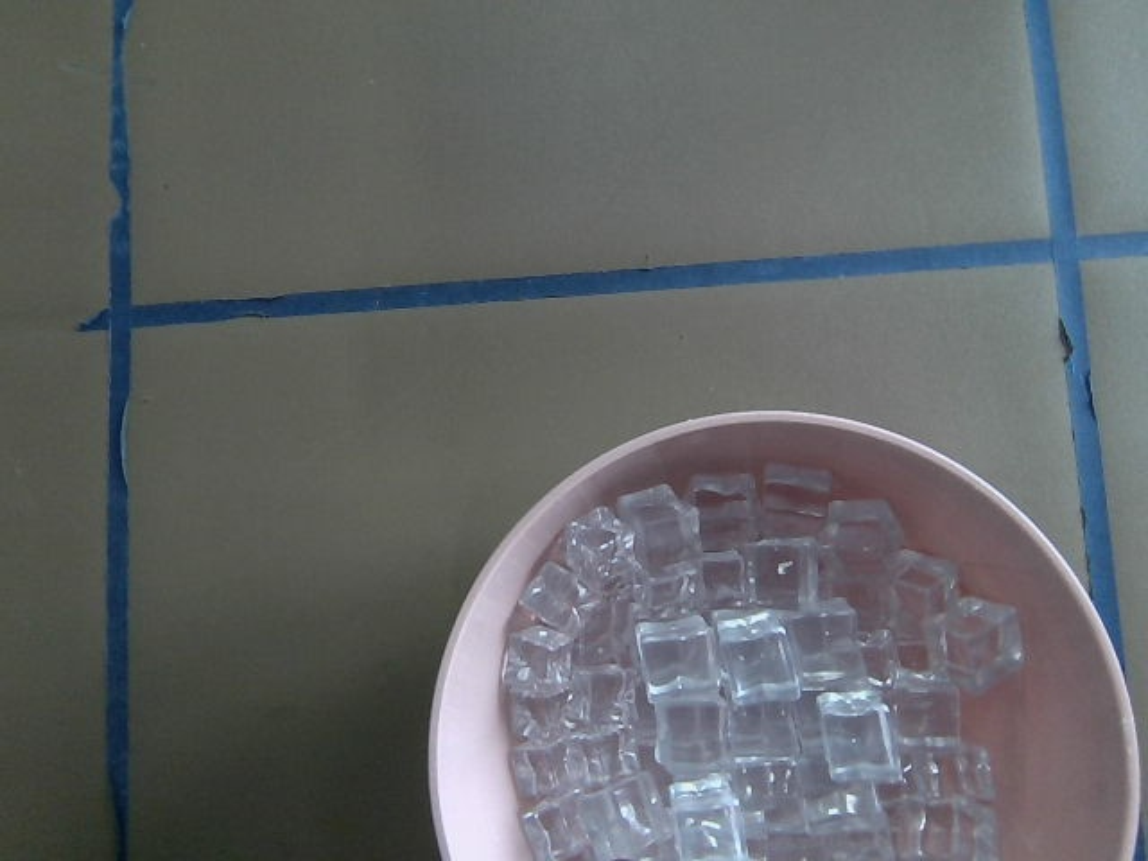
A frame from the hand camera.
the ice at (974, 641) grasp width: 29 millimeters
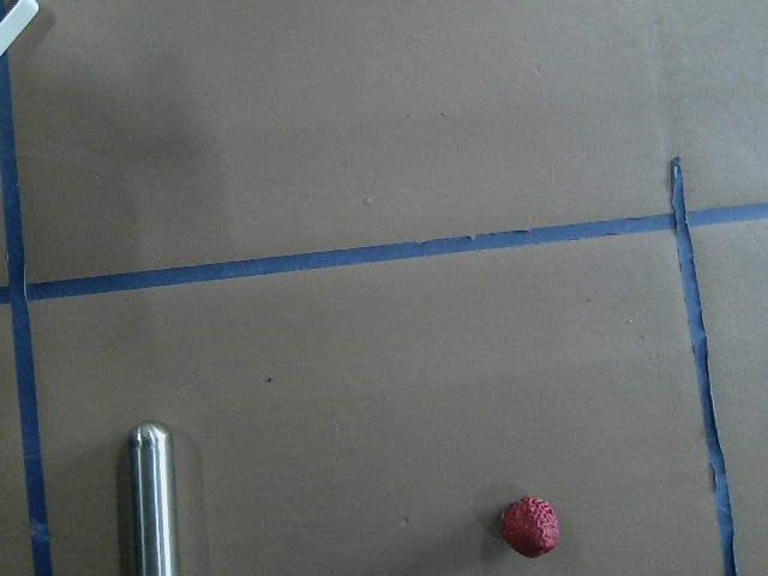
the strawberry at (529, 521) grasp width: 31 millimeters
